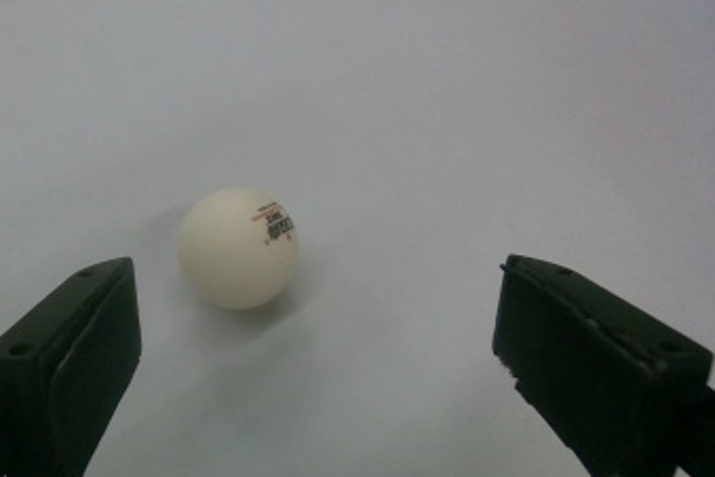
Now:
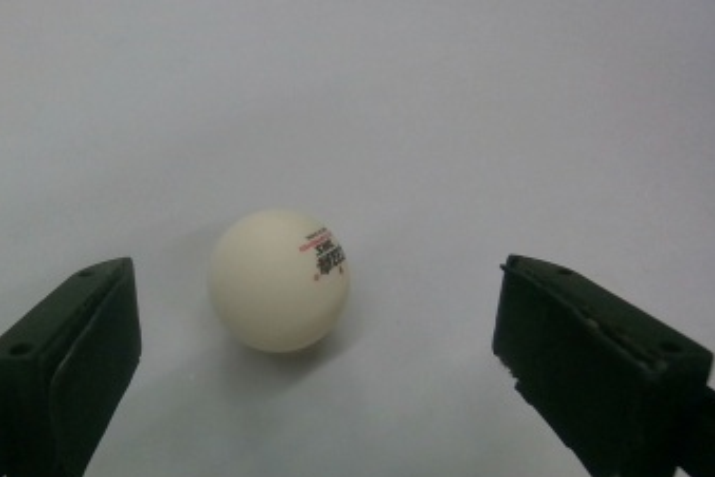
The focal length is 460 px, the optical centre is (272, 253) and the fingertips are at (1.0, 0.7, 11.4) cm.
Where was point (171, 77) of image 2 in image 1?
[150, 76]
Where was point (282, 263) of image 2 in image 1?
[238, 232]
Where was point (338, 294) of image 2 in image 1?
[287, 257]
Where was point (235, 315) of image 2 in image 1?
[201, 278]
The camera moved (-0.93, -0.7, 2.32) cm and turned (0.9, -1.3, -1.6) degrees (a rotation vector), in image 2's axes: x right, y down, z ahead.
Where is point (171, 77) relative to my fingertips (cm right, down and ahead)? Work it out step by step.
Match in image 1: (150, 76)
Lens distortion: small
With the camera's turn undone = (150, 76) rotated by (-0.9, 1.3, 1.6) degrees = (167, 82)
Shift in y = 82 - 77 = 5 px, too small to triangulate
Depth ≈ 19.7 cm
Right of the camera = (x - centre x) * depth / focal length = (171 - 272) * 19.7 / 460 = -4.3 cm
Down from the camera = (y - centre y) * depth / focal length = (77 - 253) * 19.7 / 460 = -7.5 cm
Offset = (right, down, depth) - fingertips = (-4.3, -7.5, 19.7) - (1.0, 0.7, 11.4) = (-5.3, -8.2, 8.3) cm
Between the fingers? no
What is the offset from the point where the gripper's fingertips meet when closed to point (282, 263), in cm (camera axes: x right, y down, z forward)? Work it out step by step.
Match in image 1: (238, 232)
Lens distortion: small
With the camera's turn undone = (238, 232) rotated by (-0.9, 1.3, 1.6) degrees = (249, 238)
Shift in x = 249 - 282 = -33 px
Pixels from centre = 249 - 272 = -23 px
Depth = (focal length * move right - pixels from centre * move ahead) / shift = (460 * (-0.93) - (-23) * 2.32) / (-33) = (-427.8 - (-53.36)) / (-33) = -374.44 / (-33) = 11.3 cm
Right of the camera = (x - centre x) * depth / focal length = (282 - 272) * 11.3 / 460 = 0.2 cm
Down from the camera = (y - centre y) * depth / focal length = (263 - 253) * 11.3 / 460 = 0.2 cm
Offset = (right, down, depth) - fingertips = (0.2, 0.2, 11.3) - (1.0, 0.7, 11.4) = (-0.8, -0.5, -0.1) cm
Between the fingers? yes
